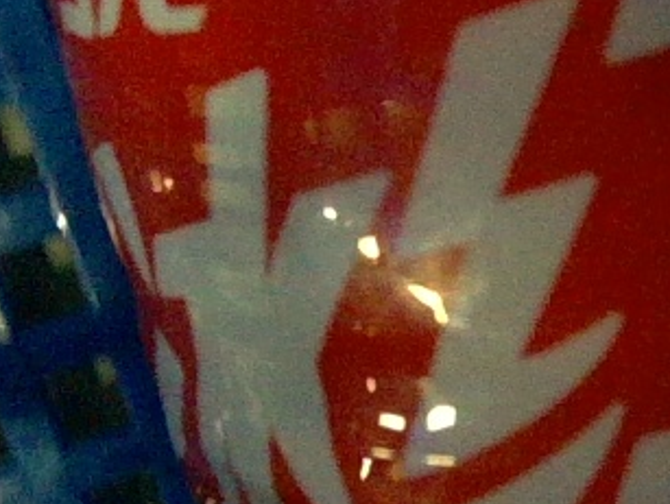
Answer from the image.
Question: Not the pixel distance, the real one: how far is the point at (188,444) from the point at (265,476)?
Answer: 0.9 cm

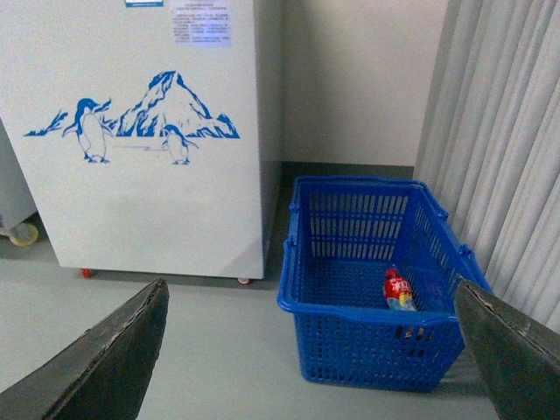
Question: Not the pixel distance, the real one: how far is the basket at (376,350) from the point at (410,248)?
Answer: 34.5 cm

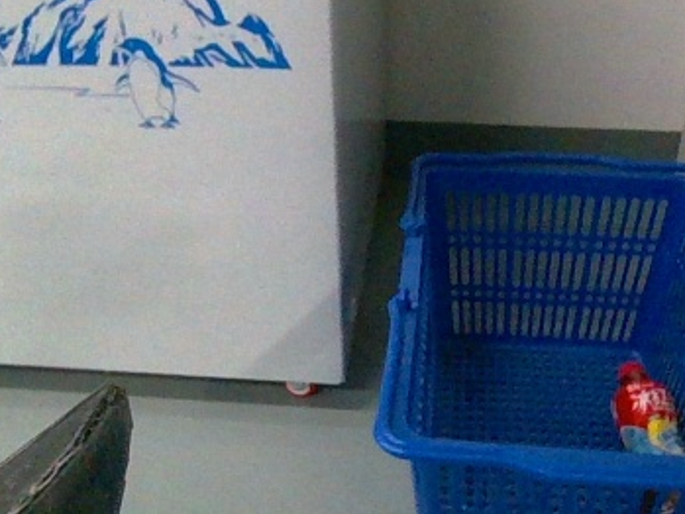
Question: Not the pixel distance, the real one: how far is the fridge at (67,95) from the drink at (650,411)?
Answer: 62.1 cm

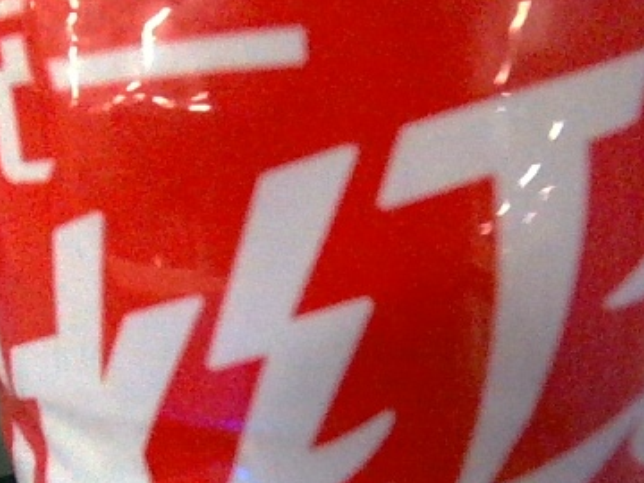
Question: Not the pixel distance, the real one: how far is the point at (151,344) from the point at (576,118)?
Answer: 4.1 cm

